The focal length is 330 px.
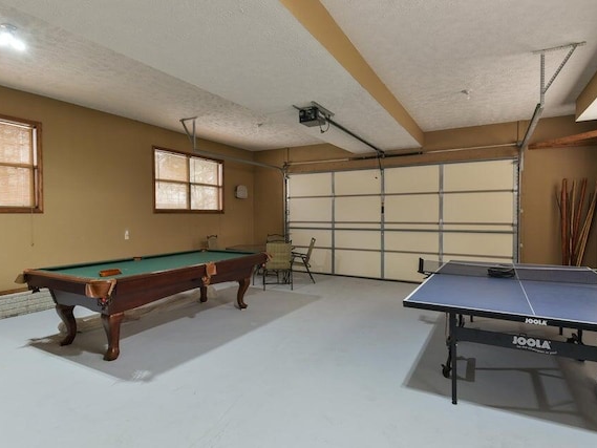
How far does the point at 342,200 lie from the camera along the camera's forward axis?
24.4ft

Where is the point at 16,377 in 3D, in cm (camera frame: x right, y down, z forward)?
(-231, 126, 277)

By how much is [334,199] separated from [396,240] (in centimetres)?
170

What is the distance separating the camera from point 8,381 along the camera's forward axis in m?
2.70

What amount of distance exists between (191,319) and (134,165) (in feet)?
10.5

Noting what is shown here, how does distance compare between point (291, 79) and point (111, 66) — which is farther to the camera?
point (111, 66)

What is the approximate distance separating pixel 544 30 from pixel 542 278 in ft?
7.43

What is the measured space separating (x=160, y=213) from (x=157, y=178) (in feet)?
2.18

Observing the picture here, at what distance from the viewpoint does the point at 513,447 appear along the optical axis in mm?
1845

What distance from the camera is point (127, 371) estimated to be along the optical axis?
9.40 ft

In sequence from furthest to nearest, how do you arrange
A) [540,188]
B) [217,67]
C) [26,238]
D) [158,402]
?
1. [540,188]
2. [26,238]
3. [217,67]
4. [158,402]

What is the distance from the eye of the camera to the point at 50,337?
12.0ft

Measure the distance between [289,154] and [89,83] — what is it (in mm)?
4587

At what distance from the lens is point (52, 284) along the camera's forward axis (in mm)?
3175

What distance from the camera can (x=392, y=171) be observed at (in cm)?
681

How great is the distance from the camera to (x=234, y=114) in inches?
215

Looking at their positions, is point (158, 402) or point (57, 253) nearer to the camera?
point (158, 402)

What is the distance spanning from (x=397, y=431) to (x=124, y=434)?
5.51 feet

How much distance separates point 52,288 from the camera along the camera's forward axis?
3199 millimetres

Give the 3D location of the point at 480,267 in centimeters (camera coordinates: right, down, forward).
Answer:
(224, 53, 395)

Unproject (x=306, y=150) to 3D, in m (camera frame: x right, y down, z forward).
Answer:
(0.21, -1.77, 7.87)

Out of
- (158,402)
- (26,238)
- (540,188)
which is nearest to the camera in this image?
(158,402)

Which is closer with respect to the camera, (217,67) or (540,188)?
(217,67)
